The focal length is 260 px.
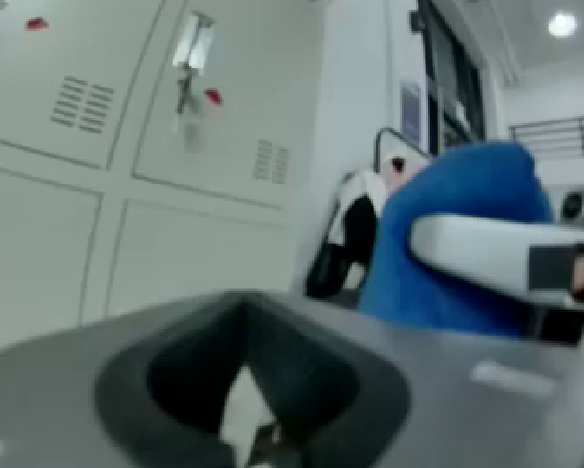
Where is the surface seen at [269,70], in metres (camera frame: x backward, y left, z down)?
(-0.382, 0.030, -0.274)

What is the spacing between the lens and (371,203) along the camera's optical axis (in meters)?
0.923

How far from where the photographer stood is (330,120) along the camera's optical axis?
113.8 centimetres

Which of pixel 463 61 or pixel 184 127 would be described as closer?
pixel 184 127

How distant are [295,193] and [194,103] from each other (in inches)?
8.89

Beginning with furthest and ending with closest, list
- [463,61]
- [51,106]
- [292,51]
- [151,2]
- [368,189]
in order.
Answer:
[463,61] > [368,189] > [292,51] > [151,2] > [51,106]

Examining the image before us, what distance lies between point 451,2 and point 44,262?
15.198 ft

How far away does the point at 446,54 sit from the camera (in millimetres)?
3056

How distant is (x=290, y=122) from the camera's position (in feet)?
1.391

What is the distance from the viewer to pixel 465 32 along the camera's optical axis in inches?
117.66

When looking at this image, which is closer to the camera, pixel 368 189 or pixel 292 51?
pixel 292 51

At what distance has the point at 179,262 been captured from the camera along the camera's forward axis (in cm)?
34.5

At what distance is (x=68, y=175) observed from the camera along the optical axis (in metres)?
0.234

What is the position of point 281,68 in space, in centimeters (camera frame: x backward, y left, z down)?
(-39.7, 0.9, -28.6)

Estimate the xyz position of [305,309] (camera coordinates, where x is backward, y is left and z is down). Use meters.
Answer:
(-0.105, -0.006, 0.029)

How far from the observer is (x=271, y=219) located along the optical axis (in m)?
0.429

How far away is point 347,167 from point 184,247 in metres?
1.044

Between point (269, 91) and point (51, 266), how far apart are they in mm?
412

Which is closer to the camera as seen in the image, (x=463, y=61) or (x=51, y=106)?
(x=51, y=106)

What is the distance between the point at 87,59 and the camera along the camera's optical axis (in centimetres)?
21.1

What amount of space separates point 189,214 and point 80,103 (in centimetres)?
20.7

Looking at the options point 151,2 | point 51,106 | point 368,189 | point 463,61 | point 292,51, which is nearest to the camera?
point 51,106

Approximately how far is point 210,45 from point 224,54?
0.086ft
